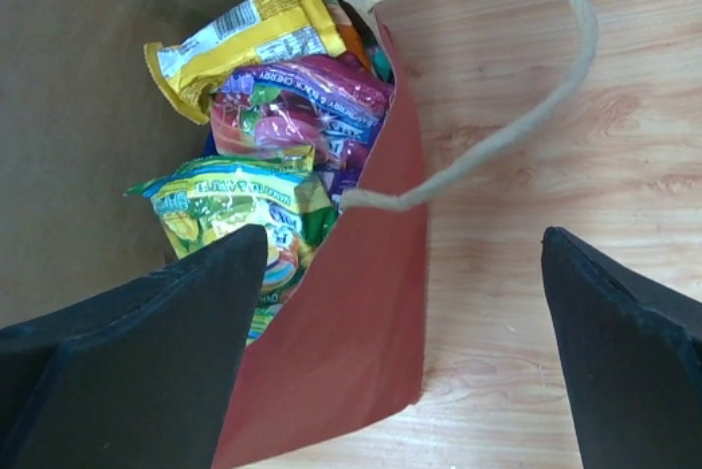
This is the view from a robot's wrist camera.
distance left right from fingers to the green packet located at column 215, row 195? Left 0.120 meters.
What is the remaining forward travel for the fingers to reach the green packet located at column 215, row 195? About 0.112 meters.
